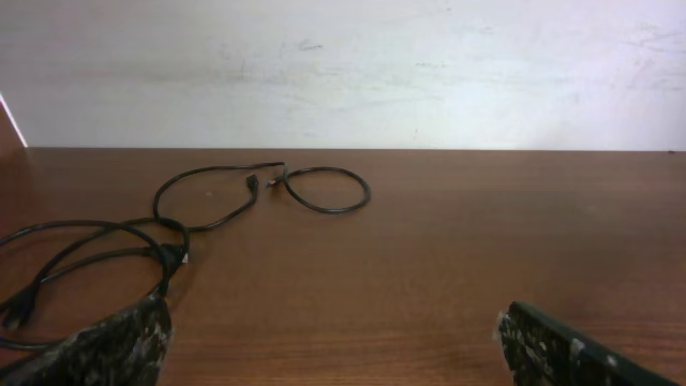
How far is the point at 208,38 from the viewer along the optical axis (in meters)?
0.535

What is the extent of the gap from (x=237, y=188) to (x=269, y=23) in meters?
0.256

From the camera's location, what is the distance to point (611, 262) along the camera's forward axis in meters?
0.370

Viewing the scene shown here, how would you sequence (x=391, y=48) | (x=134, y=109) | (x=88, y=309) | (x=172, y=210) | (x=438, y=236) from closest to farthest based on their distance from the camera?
(x=88, y=309), (x=438, y=236), (x=172, y=210), (x=391, y=48), (x=134, y=109)

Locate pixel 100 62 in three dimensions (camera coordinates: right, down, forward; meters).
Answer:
(-0.389, -0.209, 0.550)

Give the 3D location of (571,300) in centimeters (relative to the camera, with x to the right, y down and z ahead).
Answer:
(21.3, 10.0, 32.1)

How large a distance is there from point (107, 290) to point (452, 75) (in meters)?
0.548

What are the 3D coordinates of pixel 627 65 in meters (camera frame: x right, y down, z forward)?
(0.464, -0.209, 0.563)

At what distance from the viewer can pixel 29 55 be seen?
54.3 cm

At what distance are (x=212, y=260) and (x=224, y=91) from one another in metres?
0.325

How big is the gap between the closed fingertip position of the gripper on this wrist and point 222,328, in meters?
0.233

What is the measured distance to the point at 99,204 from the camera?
454 millimetres

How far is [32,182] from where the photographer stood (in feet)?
1.640

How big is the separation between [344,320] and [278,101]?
404 mm

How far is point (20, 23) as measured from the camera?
1.709 feet

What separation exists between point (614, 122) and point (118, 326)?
0.770 meters

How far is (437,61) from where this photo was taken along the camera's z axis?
55.7 centimetres

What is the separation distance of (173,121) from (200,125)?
4.7 cm

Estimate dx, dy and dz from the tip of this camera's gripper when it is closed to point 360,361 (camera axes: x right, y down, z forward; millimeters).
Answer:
(14, 96, 171)

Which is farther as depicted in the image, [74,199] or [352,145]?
[352,145]

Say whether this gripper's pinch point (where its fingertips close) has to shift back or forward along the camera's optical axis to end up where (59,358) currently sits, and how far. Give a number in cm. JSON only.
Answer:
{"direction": "back", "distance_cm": 3.5}

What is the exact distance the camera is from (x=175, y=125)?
1.979 ft

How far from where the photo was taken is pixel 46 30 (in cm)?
52.7

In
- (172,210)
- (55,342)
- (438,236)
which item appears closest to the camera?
(55,342)

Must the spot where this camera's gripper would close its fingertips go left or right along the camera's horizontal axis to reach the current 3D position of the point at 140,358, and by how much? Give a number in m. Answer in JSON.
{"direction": "left", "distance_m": 0.047}

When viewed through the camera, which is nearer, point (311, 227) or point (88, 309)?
point (88, 309)

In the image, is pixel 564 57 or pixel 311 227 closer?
pixel 311 227
